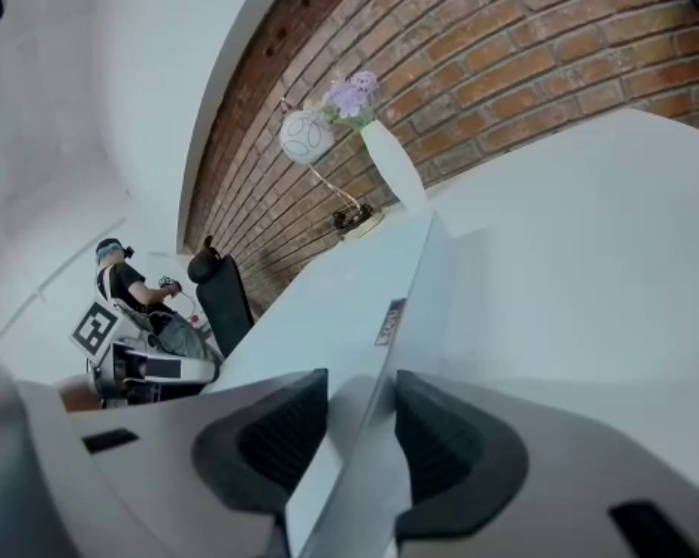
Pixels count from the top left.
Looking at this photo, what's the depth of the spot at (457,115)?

417 millimetres

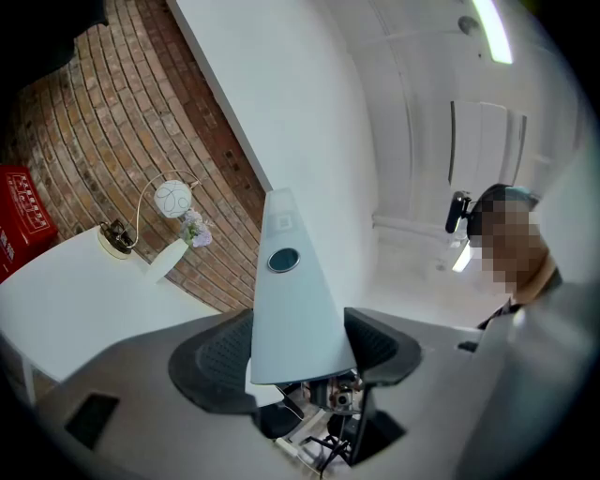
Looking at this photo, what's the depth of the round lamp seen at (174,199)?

371 millimetres

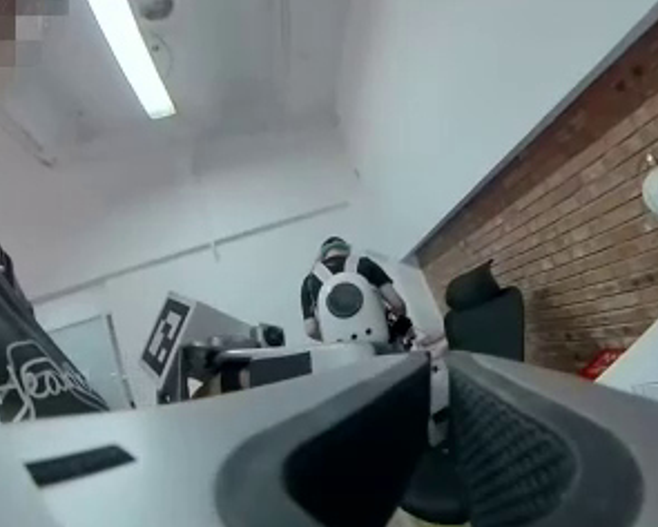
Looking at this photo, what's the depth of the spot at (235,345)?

244 millimetres

